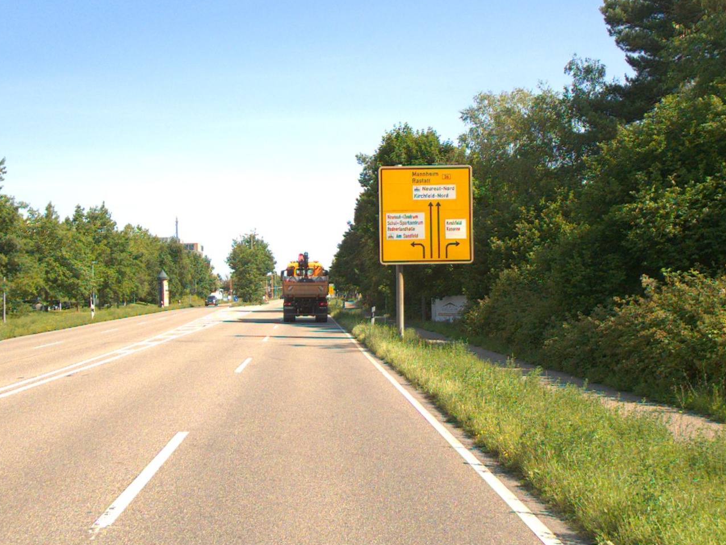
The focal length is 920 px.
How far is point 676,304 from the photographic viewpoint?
15.5 meters

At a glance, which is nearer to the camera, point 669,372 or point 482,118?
point 669,372

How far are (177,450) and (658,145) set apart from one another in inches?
647

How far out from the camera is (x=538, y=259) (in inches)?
1209

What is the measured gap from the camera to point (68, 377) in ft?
54.6

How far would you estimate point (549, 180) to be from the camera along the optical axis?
42263 millimetres

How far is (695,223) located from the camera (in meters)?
20.6

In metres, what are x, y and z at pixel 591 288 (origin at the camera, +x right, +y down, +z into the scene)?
(5.56, 0.37, 22.51)

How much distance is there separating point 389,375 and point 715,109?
1005cm

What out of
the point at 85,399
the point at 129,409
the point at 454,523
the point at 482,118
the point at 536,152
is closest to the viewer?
the point at 454,523

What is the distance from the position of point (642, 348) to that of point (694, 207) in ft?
19.2

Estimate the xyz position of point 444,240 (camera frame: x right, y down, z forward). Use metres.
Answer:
(2.82, -1.04, 31.94)

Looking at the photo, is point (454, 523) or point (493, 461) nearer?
point (454, 523)

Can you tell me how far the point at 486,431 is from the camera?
31.4 feet

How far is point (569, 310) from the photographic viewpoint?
21.4 metres

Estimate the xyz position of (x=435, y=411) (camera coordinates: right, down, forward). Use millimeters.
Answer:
(956, 1734, 12065)

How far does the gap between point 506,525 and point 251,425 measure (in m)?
4.84

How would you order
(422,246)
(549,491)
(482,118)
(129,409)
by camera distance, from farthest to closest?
1. (482,118)
2. (422,246)
3. (129,409)
4. (549,491)

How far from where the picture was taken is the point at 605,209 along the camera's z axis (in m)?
23.1

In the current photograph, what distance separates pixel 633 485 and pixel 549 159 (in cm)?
3986

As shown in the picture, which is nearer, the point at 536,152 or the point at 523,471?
the point at 523,471

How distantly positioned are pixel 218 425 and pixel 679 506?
245 inches

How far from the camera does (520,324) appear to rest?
2682 centimetres
